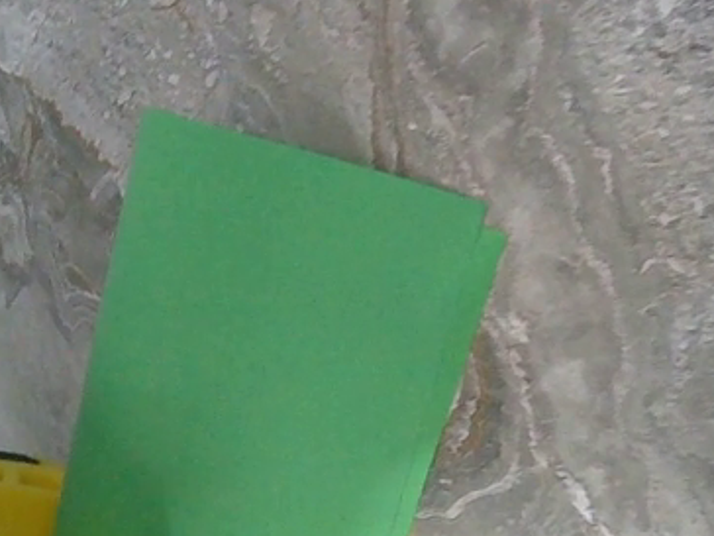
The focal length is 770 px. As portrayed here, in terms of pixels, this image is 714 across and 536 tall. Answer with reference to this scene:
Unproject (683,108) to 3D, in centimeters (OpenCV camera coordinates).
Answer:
(5.5, -2.7, 12.5)

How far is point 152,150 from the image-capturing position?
0.570 ft

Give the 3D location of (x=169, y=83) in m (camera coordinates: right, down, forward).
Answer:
(-0.050, -0.050, 0.220)

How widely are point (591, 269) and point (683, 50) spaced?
4.1 cm

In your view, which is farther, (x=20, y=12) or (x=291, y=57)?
(x=20, y=12)

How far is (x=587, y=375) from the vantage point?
134 millimetres

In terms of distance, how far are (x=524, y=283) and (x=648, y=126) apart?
3.6 cm

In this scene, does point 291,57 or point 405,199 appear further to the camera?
point 291,57

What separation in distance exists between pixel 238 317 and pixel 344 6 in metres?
0.074

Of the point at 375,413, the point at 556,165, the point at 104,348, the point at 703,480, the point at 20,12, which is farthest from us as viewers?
the point at 20,12

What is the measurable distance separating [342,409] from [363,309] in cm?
2.2

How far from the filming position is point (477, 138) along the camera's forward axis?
0.501 feet

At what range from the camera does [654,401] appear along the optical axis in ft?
0.410

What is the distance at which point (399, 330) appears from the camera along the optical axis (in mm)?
158

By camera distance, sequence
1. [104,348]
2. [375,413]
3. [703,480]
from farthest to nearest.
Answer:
[104,348] → [375,413] → [703,480]

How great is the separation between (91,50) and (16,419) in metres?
0.120

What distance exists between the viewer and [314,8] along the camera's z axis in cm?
18.5

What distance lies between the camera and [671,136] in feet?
0.415

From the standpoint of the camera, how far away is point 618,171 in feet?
0.434

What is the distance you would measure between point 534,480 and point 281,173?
0.081 metres

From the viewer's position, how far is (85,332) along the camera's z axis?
0.790 ft

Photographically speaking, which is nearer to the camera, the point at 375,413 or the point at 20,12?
the point at 375,413

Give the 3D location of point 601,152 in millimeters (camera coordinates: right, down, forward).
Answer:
(44, -21, 135)
